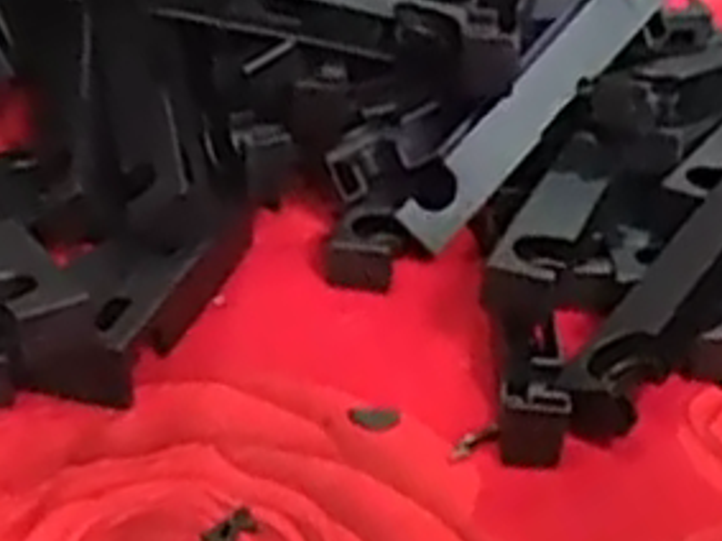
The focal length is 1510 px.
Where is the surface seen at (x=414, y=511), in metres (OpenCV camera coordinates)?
(0.020, 0.092, 0.571)

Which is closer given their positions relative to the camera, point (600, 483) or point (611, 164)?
point (600, 483)

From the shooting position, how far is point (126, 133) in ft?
2.399

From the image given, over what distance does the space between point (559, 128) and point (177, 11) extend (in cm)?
19.2

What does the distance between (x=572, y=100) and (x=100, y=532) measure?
13.38 inches

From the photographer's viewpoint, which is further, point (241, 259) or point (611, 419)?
point (241, 259)

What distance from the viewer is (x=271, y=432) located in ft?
1.997

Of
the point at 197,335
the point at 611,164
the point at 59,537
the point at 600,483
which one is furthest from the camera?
the point at 611,164

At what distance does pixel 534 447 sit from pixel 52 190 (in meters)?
0.272

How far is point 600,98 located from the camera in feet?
2.470

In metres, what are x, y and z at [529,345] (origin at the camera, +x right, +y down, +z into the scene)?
(0.073, 0.033, 0.658)

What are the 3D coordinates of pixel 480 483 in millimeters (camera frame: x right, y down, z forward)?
(47, 84, 589)

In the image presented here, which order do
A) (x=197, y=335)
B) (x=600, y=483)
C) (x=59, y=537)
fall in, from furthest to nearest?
(x=197, y=335) → (x=600, y=483) → (x=59, y=537)

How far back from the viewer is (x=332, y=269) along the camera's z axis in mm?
719

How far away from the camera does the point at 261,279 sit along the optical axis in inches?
28.60

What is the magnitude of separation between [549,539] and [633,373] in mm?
91

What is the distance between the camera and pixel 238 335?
2.236ft

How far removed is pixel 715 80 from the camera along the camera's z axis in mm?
833

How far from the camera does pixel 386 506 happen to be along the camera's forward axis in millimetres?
575

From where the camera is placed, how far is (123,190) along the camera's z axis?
721mm

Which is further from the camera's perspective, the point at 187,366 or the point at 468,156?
the point at 468,156

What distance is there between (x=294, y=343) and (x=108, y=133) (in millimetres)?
136

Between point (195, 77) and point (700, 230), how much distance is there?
0.261m
